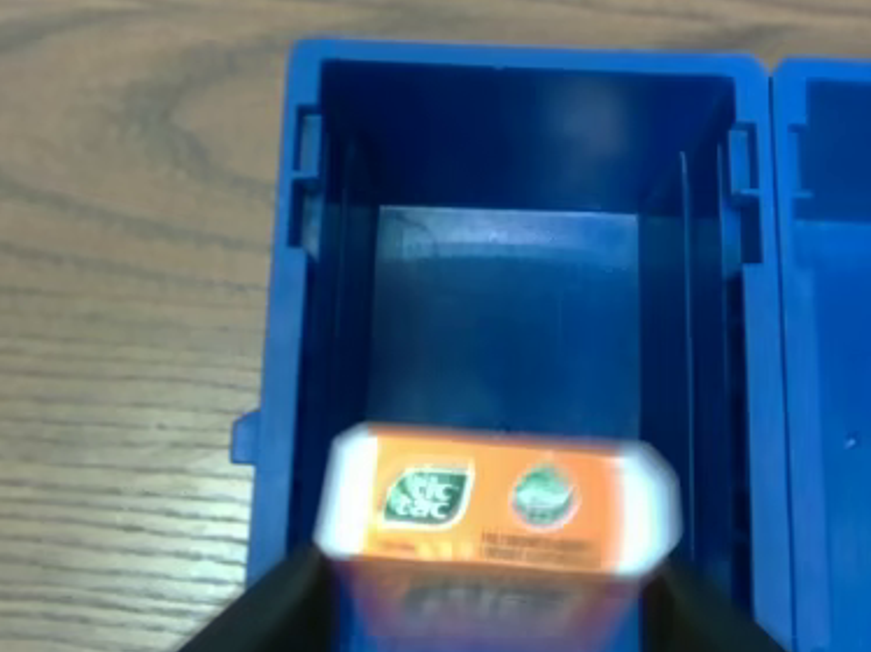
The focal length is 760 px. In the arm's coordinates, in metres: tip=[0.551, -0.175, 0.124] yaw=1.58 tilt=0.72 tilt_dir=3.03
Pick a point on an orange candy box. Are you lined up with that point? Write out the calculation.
Orange candy box: pixel (501, 501)
Where the gripper would land, going straight down: (474, 591)
Offset right in the image ≈ 0.002 m
Offset up in the image ≈ 0.012 m
Image right, in the arm's axes = (cos(yaw), sin(yaw)) = (cos(1.58), sin(1.58)) = (-0.009, 1.000)
Image up, in the arm's axes = (-sin(yaw), cos(yaw)) = (-1.000, -0.009)
Move = offset right × image right + offset up × image up = 0.002 × (-0.009, 1.000) + 0.012 × (-1.000, -0.009) = (-0.012, 0.002) m
New position = tip + move = (0.551, -0.175) + (-0.012, 0.002) = (0.539, -0.173) m
Distance to move = √((-0.012)² + 0.002²) = 0.012 m
Lined up (within 0.02 m)? 0.012 < 0.02, so yes
